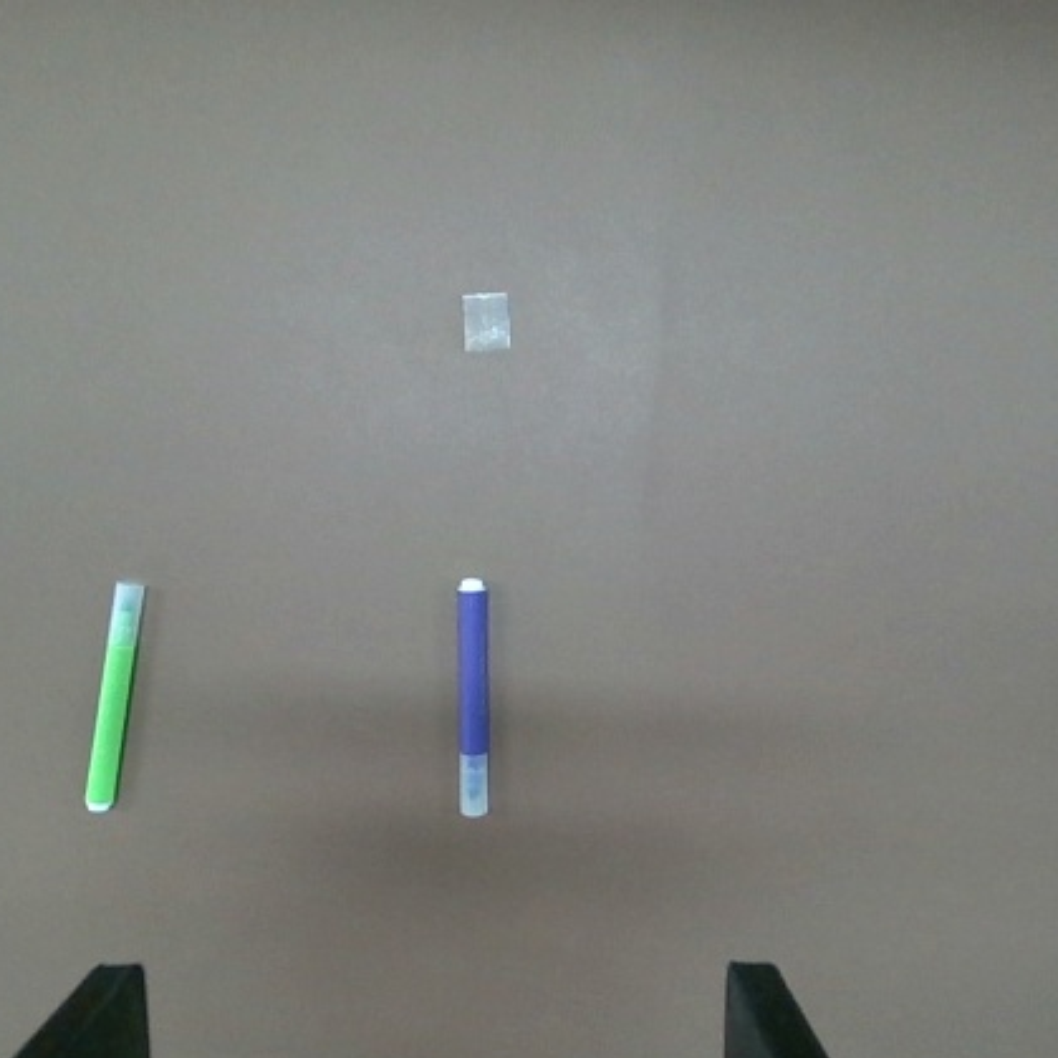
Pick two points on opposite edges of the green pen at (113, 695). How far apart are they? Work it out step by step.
True span ≈ 13.2 cm
Edge pixels: (98, 812), (129, 584)
Span in the image = √((129 − 98)² + (812 − 584)²) = 230 px
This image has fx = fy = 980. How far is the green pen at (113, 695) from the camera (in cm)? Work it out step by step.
Depth = focal length × true span / span in the image = 980 × 13.2 / 230 = 56.2 cm
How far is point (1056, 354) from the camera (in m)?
0.52
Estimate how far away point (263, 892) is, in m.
0.56
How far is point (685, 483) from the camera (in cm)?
53.1
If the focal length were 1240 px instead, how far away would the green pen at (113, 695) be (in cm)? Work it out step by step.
Depth = focal length × true span / span in the image = 1240 × 13.2 / 230 = 71.2 cm
